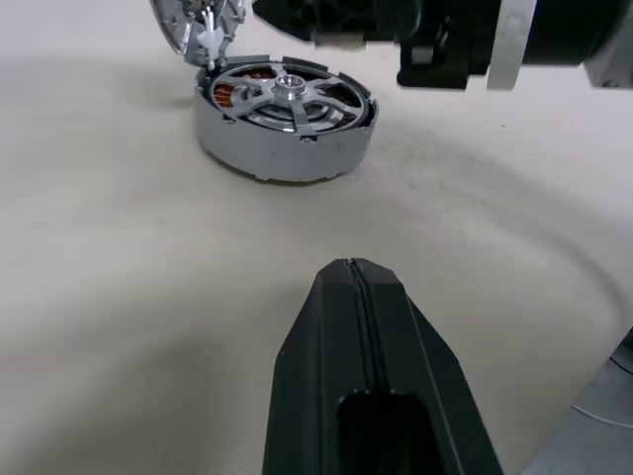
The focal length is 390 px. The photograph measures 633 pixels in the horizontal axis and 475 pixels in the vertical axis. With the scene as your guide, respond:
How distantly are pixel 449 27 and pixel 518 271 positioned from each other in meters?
0.11

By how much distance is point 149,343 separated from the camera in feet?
0.39

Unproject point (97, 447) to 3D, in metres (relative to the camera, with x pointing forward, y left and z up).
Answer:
(0.097, 0.055, -0.054)

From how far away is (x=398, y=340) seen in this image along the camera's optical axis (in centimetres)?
6.4

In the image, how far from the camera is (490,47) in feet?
0.44

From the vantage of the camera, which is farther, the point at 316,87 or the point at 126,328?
the point at 316,87

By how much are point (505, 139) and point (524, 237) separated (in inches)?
4.20

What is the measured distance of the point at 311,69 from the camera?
0.23 m

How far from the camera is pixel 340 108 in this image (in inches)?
8.11

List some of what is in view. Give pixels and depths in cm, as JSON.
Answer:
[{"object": "spoked rotor", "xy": [289, 96], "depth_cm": 20.7}, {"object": "motor housing", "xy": [285, 119], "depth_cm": 18.8}]

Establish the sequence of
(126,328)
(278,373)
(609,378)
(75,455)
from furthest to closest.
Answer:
1. (609,378)
2. (126,328)
3. (75,455)
4. (278,373)

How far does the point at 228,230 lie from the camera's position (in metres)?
0.16

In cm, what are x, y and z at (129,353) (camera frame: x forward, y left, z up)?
(11.5, 5.6, -3.5)

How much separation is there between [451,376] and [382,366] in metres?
0.01

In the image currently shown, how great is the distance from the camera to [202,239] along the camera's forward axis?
0.502ft

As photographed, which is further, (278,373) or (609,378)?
(609,378)

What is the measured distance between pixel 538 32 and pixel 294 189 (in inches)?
4.48

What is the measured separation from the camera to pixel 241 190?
0.590 ft
